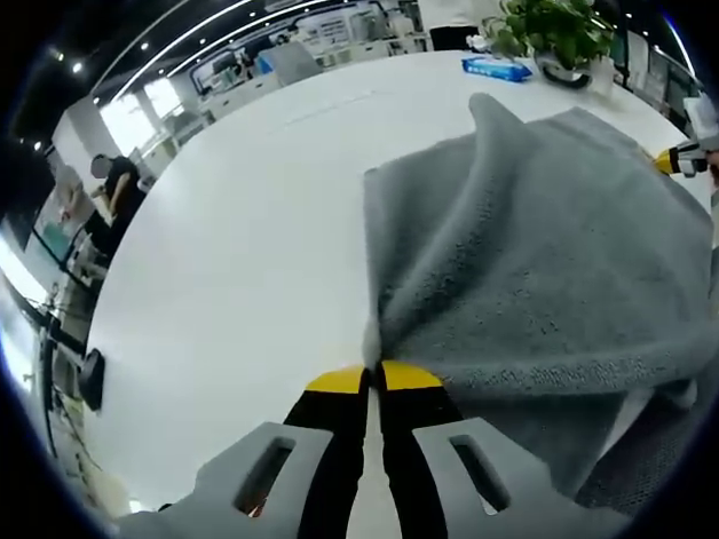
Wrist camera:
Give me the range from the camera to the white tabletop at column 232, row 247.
21.1 centimetres
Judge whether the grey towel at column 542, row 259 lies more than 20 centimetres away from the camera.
nope
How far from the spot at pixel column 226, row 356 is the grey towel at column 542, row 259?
22.1 centimetres
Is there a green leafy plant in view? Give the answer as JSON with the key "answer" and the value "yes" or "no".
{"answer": "yes"}
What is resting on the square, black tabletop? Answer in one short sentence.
The tabletop is actually white with a rounded edge, and a cloth, a blue packet and a plant are on it.
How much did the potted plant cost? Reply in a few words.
Can't tell from the photo.
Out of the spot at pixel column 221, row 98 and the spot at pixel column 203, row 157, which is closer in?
the spot at pixel column 203, row 157
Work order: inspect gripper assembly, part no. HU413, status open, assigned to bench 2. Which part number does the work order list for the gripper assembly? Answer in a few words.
HU413
